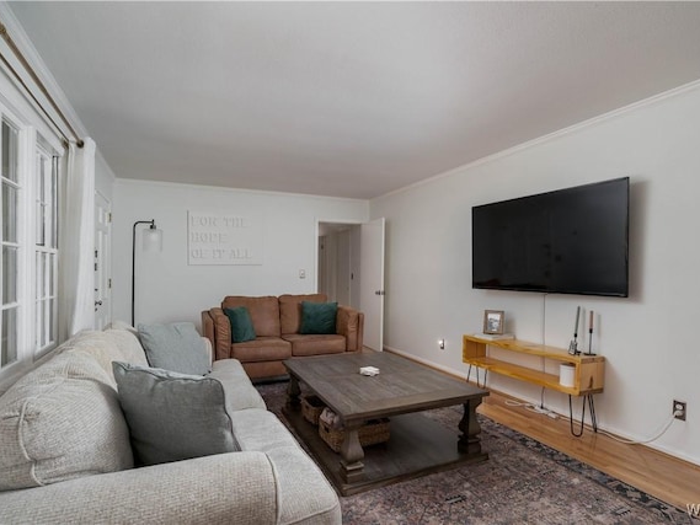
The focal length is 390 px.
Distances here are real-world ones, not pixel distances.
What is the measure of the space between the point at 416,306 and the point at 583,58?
3543mm

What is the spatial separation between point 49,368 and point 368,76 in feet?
6.86

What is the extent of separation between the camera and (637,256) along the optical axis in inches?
107

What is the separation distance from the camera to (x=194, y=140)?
3.48 m

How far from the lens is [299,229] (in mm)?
5955

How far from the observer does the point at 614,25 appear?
5.94ft

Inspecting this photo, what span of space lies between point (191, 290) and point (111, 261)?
1016 millimetres

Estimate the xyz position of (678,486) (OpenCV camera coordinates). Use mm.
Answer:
(1827, 1246, 2152)

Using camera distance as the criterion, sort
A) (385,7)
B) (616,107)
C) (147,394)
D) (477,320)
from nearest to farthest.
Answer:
(147,394), (385,7), (616,107), (477,320)

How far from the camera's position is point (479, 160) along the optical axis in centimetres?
407

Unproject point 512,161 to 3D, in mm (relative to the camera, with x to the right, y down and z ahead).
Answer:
(1560, -967, 3722)

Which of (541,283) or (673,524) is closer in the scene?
(673,524)

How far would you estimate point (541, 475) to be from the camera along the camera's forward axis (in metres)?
2.25

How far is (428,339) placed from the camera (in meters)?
4.90

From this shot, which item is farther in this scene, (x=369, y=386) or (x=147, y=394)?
(x=369, y=386)

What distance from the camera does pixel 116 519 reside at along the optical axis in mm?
899

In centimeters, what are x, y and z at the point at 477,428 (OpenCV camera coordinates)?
(82, 106, 247)

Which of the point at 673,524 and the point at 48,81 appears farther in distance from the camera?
the point at 48,81

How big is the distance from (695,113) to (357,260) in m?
5.04

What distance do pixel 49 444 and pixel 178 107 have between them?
2.41 m

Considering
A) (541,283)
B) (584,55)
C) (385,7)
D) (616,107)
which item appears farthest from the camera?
(541,283)

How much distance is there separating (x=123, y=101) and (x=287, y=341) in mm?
2687

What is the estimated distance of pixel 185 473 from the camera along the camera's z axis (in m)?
1.04
